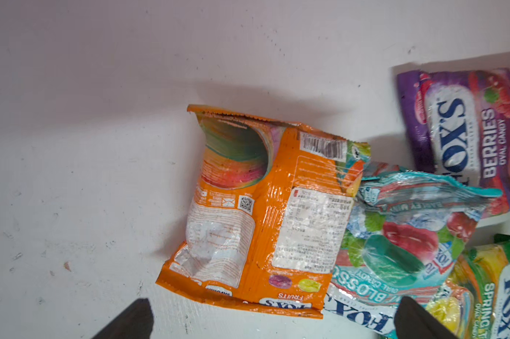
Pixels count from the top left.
Q: From the green packet near (473,304), is the gripper toward the right or left edge of the image?
A: Left.
Q: Imagine the robot picked up the orange packet near (280,178) and placed it at the green packet near (473,304). Would it have moved the object closer to the camera or farther from the camera?
A: Farther.
Q: left or right: which way does the green packet near (473,304) go to reach the orange packet near (280,178)?
A: Left.
Q: Relative to the photo, should the orange packet near (280,178) be pushed down or up so it arrives at the green packet near (473,304)?
A: Down.
